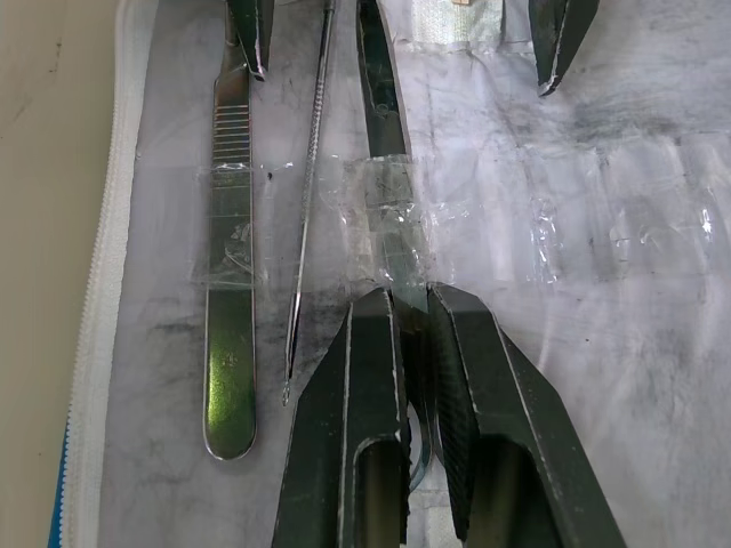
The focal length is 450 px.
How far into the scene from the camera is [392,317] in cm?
8.8

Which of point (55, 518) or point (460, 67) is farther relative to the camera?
point (460, 67)

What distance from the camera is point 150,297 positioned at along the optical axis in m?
0.098

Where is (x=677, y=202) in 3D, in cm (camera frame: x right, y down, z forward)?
(7.3, -1.6, 10.2)

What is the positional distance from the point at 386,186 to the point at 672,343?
7.1 centimetres

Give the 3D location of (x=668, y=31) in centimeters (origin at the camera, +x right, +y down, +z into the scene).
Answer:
(7.8, -6.1, 11.3)

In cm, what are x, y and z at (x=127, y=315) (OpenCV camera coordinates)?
(-5.1, 1.0, 9.7)

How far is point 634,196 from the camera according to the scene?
0.103 meters

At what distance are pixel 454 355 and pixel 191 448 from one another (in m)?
0.057

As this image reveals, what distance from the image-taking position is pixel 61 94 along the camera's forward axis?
0.386 ft

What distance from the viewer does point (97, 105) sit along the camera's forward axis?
0.117 meters

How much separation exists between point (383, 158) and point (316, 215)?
0.069 ft

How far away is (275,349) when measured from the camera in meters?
0.096

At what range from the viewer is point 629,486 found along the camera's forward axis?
90 millimetres

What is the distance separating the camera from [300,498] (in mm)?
55

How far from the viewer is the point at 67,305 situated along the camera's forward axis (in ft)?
0.342

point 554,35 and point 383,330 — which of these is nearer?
point 383,330

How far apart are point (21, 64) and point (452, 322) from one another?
132 millimetres
